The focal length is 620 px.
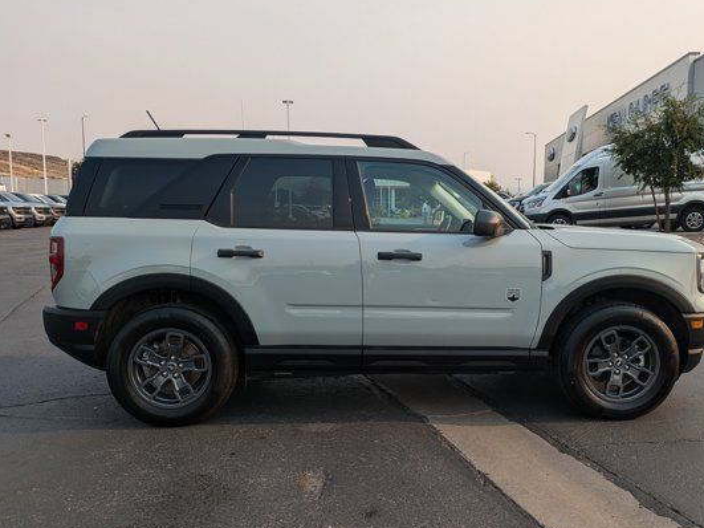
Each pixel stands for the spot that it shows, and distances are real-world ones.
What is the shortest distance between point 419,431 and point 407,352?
55cm

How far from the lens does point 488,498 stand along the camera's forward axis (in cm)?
331

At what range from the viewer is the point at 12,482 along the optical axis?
362 centimetres

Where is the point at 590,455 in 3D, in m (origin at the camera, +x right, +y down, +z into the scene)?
(1.50, 1.20, 3.82)

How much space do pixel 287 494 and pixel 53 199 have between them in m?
42.2

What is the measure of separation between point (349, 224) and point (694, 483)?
264cm

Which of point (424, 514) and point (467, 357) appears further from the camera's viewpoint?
point (467, 357)

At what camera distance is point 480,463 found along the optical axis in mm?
3734

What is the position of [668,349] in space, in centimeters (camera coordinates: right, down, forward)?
(221, 59, 422)

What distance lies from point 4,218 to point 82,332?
2732cm

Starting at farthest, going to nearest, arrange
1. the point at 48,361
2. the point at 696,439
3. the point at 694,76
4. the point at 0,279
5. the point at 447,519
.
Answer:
the point at 694,76 > the point at 0,279 > the point at 48,361 > the point at 696,439 > the point at 447,519

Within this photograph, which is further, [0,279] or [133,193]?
[0,279]

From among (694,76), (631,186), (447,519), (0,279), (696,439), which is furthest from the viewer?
(694,76)

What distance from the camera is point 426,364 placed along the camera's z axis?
4297 millimetres

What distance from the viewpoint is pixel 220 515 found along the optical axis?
3.19 metres

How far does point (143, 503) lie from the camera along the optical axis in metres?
3.33

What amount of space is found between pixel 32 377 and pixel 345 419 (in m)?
3.11

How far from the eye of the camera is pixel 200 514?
3208mm

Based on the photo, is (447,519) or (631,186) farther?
(631,186)

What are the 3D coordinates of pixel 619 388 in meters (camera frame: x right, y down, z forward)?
(1.93, 0.89, 4.39)

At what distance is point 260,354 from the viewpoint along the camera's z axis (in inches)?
170

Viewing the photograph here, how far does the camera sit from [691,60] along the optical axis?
24.6 m

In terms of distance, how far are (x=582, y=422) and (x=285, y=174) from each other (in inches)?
109
